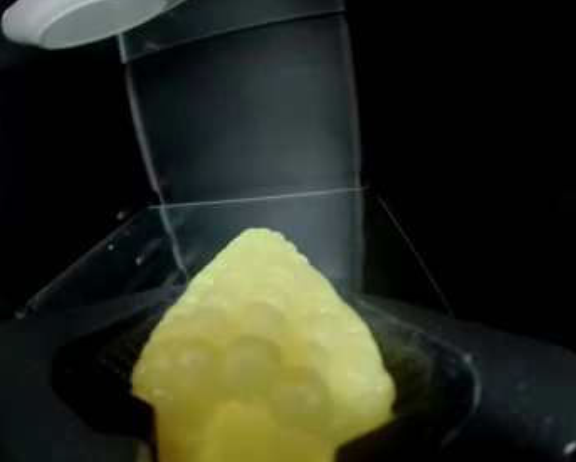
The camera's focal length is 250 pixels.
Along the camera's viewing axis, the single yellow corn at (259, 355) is seven centimetres out.
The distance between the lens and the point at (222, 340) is seven centimetres.
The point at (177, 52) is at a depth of twenty-four centimetres.
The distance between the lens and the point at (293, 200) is thirty-two centimetres.
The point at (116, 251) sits twenty-seven centimetres from the camera.
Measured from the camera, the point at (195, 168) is thirty-one centimetres away.
